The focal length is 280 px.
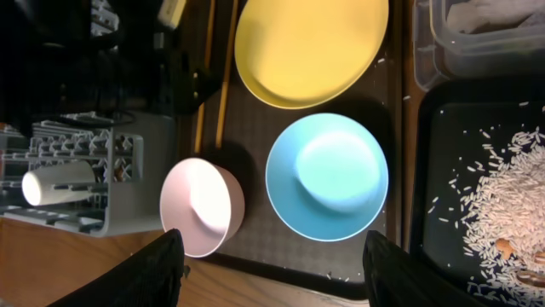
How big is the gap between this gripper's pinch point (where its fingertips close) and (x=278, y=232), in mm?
242

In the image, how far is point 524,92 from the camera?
220mm

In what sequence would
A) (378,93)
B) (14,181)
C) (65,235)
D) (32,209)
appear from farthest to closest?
(14,181) → (65,235) → (32,209) → (378,93)

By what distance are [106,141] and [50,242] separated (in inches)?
11.85

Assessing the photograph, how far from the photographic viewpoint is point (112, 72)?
23.7 cm

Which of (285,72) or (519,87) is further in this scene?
(285,72)

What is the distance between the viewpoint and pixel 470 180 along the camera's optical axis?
0.787 feet

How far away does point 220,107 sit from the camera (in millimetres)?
385

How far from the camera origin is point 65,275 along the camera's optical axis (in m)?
0.564

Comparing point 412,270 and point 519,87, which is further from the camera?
point 519,87

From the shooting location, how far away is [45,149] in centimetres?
60.9

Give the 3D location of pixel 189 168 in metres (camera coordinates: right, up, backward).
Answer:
(-0.104, -0.021, -0.359)

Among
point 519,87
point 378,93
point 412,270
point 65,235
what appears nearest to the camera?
point 412,270

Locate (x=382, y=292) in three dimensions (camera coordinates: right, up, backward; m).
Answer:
(0.033, -0.041, -0.081)

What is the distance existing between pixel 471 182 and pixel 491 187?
14mm

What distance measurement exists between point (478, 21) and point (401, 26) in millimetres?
65

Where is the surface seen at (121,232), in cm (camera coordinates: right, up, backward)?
(-19.5, -10.5, -36.0)

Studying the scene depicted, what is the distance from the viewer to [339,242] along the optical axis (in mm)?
293

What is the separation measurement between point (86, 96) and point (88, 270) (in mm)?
450

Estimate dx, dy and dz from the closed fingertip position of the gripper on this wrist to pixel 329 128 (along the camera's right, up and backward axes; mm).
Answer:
(62, 59, -190)

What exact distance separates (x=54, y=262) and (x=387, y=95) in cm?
72.5

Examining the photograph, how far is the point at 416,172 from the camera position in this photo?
0.842 feet

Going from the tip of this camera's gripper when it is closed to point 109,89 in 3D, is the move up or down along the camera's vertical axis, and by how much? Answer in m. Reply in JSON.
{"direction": "up", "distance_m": 0.089}

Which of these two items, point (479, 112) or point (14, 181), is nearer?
point (479, 112)

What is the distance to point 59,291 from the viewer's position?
57.2 centimetres

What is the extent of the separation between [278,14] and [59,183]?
432mm

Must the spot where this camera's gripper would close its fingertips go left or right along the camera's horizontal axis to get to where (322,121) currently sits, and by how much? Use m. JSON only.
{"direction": "right", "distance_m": 0.052}
